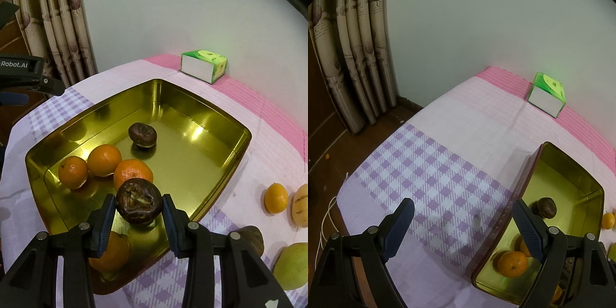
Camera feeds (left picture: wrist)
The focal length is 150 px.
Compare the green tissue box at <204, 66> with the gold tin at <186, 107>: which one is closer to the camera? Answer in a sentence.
It looks like the gold tin is nearer.
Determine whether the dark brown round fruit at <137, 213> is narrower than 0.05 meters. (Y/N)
Y.
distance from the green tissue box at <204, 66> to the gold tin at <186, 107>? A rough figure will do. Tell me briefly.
Looks like 0.18 meters.
